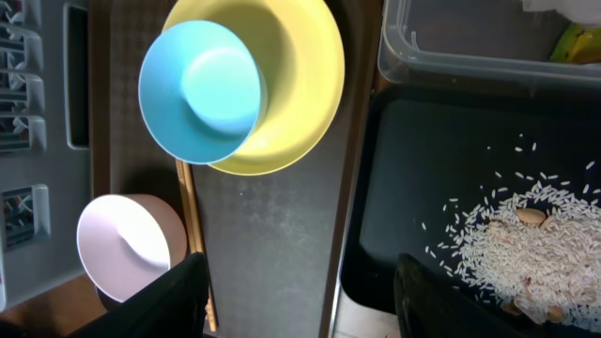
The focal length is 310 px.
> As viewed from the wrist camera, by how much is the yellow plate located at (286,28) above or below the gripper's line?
Up 2.8 in.
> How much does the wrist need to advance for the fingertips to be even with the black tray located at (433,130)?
7.0 in.
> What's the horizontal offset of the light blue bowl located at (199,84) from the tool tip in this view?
Left 4.0 in.
